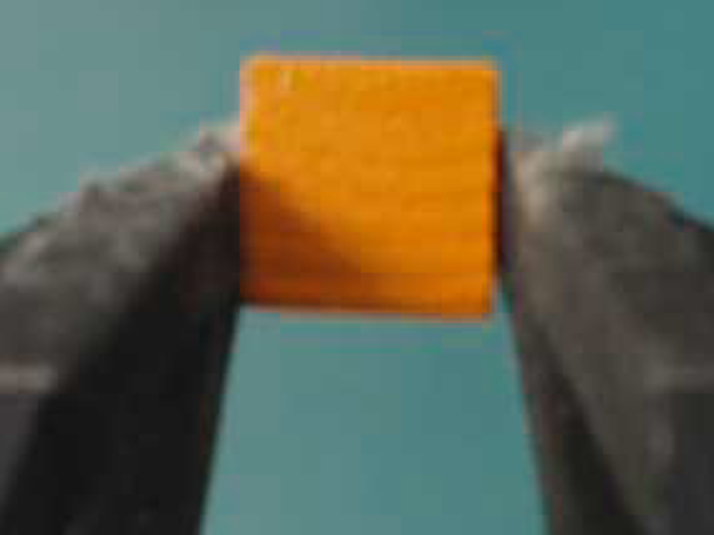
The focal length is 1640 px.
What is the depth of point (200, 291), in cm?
13.0
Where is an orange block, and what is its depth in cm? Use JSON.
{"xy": [369, 157], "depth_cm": 14.3}
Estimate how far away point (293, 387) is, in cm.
33.3
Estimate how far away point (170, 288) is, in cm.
11.9
